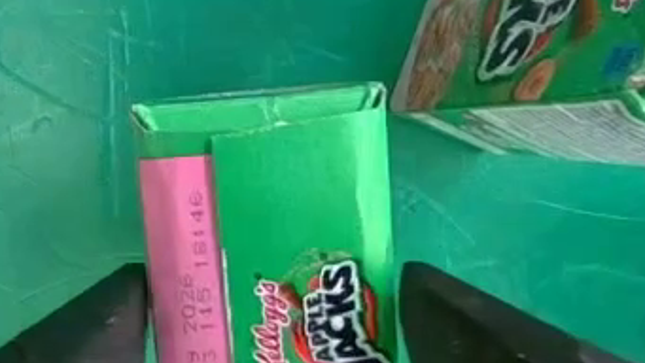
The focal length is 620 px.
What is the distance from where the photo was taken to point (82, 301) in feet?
0.274

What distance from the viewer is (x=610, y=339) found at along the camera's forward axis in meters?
0.259

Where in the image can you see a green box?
(275,299)

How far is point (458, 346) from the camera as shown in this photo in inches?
3.49

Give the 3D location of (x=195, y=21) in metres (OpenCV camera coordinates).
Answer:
(-0.044, -0.055, 0.210)

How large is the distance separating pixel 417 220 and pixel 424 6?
0.078 m

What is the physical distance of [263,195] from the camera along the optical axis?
94mm

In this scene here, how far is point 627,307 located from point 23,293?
229 millimetres

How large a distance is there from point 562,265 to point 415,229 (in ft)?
0.202

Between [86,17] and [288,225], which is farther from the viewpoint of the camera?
[86,17]

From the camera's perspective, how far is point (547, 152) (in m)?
0.187

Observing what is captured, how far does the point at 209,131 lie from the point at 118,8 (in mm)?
133

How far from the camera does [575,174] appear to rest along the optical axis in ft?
0.821

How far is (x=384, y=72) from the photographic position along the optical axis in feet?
0.752

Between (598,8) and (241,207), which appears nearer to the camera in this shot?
(241,207)

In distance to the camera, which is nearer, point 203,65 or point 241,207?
point 241,207

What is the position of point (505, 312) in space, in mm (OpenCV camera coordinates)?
(25, 18, 90)

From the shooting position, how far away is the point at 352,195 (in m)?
0.097
